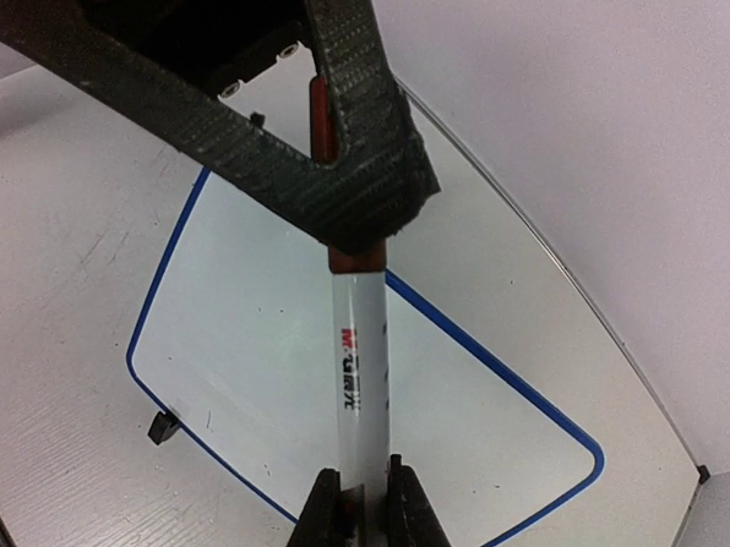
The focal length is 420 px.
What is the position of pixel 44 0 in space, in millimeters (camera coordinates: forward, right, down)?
(43, -50, -42)

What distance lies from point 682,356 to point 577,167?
316 mm

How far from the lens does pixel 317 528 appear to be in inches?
2.63

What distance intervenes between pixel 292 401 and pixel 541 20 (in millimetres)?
533

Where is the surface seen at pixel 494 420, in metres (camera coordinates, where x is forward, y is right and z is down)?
(0.217, 0.072, 0.081)

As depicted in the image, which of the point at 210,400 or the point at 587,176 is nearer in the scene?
the point at 210,400

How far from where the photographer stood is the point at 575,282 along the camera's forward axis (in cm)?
57.3

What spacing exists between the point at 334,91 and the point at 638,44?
512 mm

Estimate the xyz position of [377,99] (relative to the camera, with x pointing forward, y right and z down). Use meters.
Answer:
(0.061, 0.002, -0.027)

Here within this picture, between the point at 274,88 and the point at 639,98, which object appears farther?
the point at 274,88

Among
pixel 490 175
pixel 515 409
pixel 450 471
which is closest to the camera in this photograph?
pixel 515 409

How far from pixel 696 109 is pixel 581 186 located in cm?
19.7

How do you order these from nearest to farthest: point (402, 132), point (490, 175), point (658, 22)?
point (402, 132) → point (658, 22) → point (490, 175)

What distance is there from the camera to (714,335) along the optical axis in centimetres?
43.3

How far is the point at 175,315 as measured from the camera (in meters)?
0.265

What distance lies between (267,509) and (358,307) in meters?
0.312

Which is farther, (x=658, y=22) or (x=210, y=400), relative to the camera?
(x=658, y=22)

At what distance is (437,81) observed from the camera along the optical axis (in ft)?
2.055

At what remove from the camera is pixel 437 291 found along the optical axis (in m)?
0.470

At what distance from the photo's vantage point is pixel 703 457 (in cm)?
49.2

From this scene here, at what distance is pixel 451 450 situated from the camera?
0.231 m

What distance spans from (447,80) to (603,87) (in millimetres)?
252

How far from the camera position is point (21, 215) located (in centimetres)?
34.0
